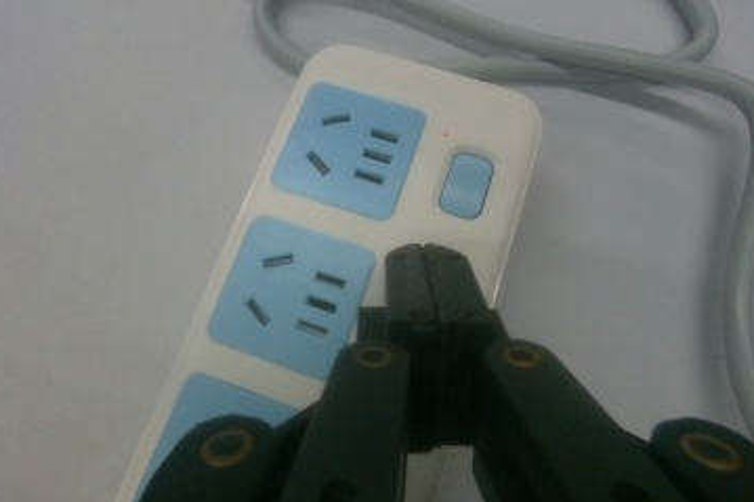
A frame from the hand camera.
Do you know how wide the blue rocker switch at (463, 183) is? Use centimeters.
1.0 centimeters

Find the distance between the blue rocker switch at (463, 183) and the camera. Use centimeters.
11.9 centimeters

